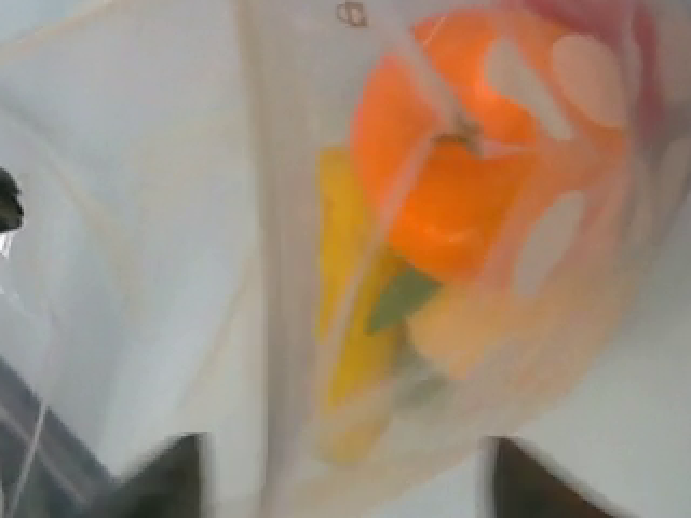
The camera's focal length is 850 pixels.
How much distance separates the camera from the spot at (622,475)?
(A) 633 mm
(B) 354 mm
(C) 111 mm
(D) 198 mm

(B) 354 mm

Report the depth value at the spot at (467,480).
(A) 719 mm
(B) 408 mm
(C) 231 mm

(B) 408 mm

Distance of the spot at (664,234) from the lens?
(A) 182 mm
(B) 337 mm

(B) 337 mm

